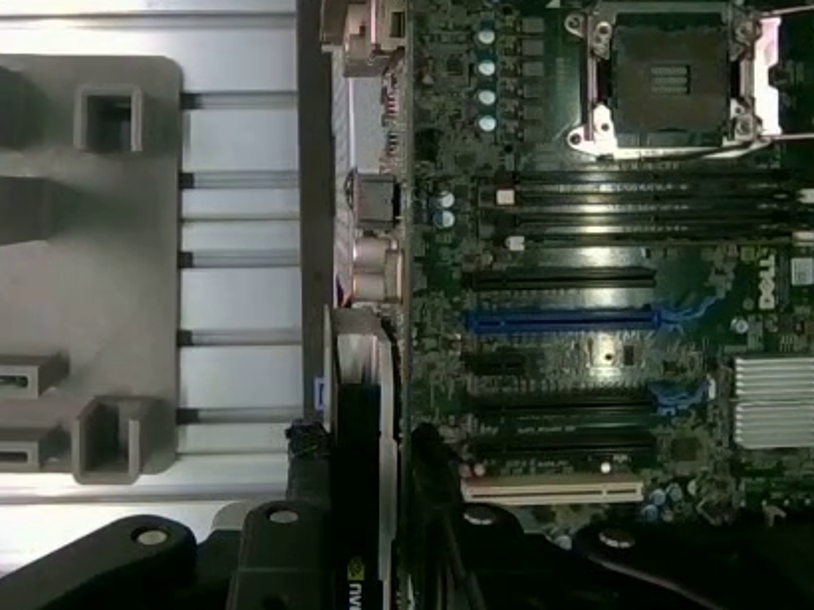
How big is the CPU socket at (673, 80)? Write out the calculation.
True size ≈ 8.8 cm
Endpoints: (586, 80), (769, 80)
Size in the image = 769 - 586 = 183 px
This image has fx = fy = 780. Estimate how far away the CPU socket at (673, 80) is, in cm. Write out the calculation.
Distance = focal length × true size / size in the image = 780 × 8.8 / 183 = 37.5 cm
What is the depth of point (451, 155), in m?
0.377
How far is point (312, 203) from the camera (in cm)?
37.8
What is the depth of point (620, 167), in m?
0.379
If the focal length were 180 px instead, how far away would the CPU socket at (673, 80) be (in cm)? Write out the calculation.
Distance = focal length × true size / size in the image = 180 × 8.8 / 183 = 8.7 cm
